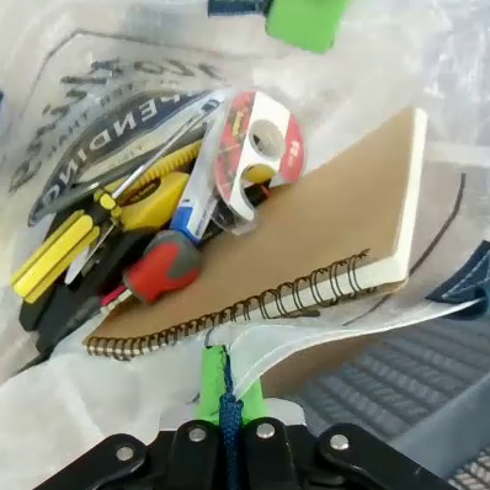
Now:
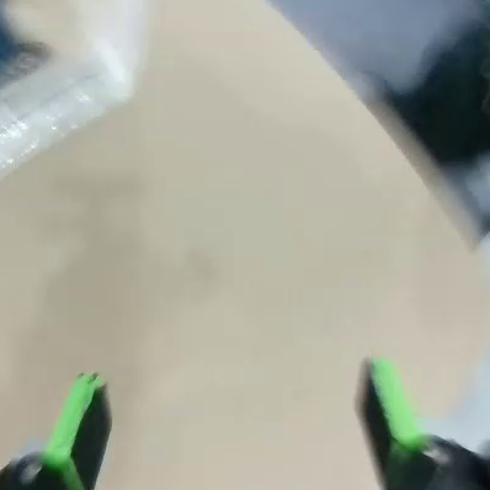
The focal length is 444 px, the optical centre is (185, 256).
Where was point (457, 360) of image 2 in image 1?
out of view
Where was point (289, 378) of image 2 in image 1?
out of view
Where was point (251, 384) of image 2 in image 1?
out of view
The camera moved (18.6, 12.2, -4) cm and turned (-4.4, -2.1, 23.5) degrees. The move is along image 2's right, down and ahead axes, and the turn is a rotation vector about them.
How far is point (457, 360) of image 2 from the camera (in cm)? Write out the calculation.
Match in image 1: out of view, so can't triangulate
Depth ≈ 55.7 cm
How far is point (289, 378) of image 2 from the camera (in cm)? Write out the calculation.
Match in image 1: out of view, so can't triangulate
Depth ≈ 49.4 cm
